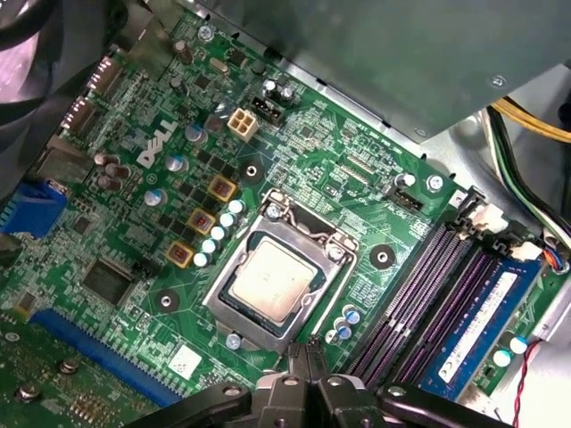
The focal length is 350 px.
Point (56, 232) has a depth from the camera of 171 mm.
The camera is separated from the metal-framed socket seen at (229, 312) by 166 mm.
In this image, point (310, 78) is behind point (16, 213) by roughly 36 mm.
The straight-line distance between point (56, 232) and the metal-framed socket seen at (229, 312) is 94 mm.
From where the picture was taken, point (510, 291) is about 144 mm away.
